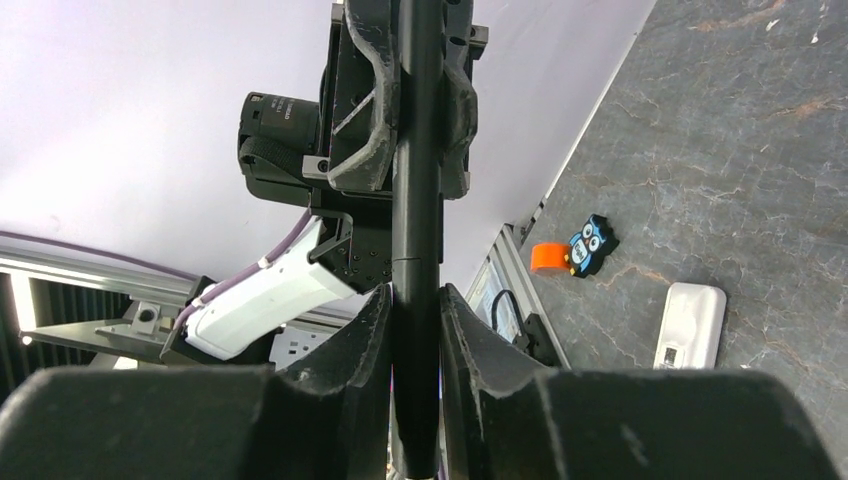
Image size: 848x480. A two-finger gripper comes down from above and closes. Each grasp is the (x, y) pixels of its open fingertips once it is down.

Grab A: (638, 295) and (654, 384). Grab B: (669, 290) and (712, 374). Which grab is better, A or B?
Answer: B

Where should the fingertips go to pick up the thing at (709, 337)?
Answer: [[686, 275], [707, 374]]

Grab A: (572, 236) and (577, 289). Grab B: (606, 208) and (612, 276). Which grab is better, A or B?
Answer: A

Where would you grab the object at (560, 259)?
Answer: [[565, 232], [571, 282]]

